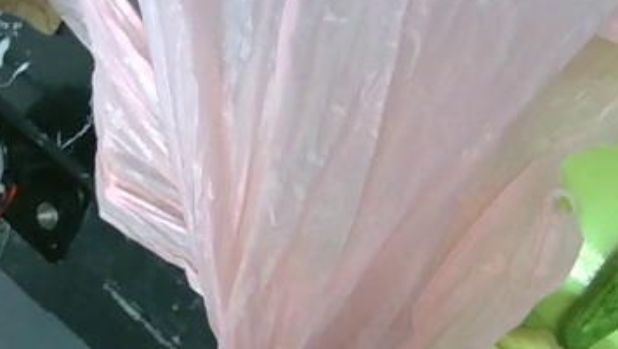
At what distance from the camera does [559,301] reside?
1.305ft

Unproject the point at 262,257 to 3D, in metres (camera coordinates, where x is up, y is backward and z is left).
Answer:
(-0.012, -0.108, 0.007)

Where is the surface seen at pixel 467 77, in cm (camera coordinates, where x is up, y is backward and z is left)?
(1.5, -12.1, -2.4)

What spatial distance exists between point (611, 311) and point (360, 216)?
29.9 centimetres

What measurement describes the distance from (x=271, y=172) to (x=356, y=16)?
0.025 metres

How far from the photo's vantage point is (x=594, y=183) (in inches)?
15.37

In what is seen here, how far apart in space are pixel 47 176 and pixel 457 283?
468 mm

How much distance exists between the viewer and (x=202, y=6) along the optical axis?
4.26 inches

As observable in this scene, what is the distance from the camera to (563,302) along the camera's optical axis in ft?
1.305

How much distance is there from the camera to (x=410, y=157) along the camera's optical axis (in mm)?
116

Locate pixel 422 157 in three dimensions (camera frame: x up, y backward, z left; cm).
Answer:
(0.2, -11.7, -1.7)

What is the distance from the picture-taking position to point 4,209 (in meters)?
0.560

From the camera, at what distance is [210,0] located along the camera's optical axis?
10.8 centimetres

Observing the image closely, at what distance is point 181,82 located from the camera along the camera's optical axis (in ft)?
0.354

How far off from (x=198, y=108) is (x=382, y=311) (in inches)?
1.68

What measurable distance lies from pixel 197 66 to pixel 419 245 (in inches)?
1.72

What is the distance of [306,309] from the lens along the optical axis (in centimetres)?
11.0
